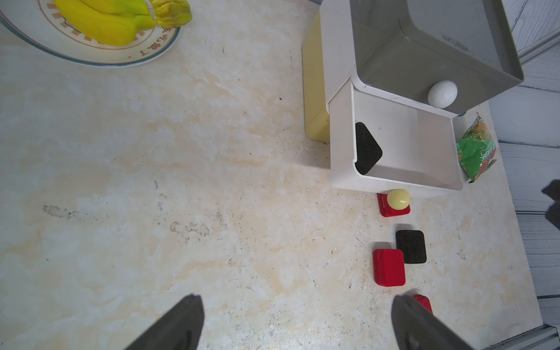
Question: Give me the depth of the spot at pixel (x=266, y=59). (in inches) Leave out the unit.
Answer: 15.1

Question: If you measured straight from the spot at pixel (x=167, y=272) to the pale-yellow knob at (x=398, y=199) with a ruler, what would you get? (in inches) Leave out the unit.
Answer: 12.6

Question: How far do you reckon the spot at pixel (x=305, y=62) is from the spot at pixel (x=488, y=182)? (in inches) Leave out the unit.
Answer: 23.3

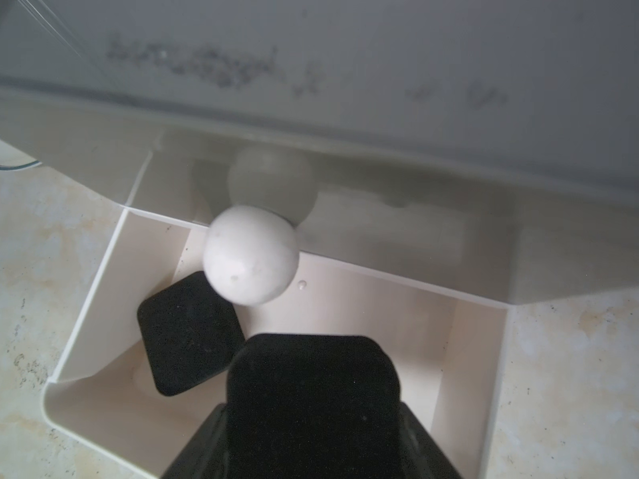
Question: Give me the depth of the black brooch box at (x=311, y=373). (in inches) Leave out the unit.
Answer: 3.1

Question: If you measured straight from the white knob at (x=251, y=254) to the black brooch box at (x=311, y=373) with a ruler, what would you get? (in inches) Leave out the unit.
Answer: 1.5

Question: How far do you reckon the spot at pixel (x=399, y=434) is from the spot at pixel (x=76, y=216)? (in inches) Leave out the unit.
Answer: 15.3

